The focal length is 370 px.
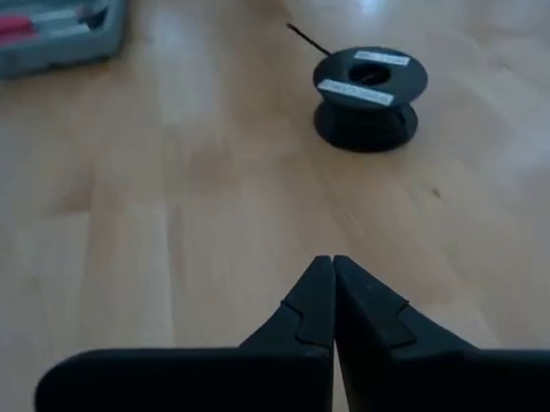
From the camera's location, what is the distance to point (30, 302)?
0.182 meters

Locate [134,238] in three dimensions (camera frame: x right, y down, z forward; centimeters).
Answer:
(-7.4, 1.7, 20.2)

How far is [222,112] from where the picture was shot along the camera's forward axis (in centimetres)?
26.9

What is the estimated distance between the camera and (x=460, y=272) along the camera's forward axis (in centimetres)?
17.0

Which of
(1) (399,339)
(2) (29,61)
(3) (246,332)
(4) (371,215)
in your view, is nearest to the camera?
(1) (399,339)

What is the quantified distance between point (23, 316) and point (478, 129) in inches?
10.82

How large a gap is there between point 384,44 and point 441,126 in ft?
0.384

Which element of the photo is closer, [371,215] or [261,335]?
[261,335]

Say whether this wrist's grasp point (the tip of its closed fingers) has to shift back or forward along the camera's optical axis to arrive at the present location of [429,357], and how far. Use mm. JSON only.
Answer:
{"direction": "back", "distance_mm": 63}

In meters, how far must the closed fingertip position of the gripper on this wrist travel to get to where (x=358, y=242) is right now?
0.083

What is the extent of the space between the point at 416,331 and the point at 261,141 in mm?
197

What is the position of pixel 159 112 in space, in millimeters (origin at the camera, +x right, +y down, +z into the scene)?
(-84, -68, 276)

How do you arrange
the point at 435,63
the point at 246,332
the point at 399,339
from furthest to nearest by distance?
the point at 435,63
the point at 246,332
the point at 399,339

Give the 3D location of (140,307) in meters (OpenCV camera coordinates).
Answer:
(-0.062, 0.047, 0.175)

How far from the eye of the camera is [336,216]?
0.652 ft

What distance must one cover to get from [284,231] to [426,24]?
0.263 meters

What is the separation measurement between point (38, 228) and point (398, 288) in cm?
19.5

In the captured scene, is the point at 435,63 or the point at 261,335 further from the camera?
the point at 435,63

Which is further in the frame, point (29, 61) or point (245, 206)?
point (29, 61)

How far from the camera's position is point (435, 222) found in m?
0.190

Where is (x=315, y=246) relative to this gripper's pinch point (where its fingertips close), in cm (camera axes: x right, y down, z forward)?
(0.4, 0.2, 7.9)

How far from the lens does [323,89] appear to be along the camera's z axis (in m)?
0.217

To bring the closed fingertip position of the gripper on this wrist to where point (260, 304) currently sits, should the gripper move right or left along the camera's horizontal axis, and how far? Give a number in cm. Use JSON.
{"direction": "left", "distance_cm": 2.3}

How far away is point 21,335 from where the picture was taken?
0.564ft

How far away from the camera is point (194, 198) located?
0.217 meters

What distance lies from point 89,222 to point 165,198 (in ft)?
0.139

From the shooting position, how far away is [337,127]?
23.2cm
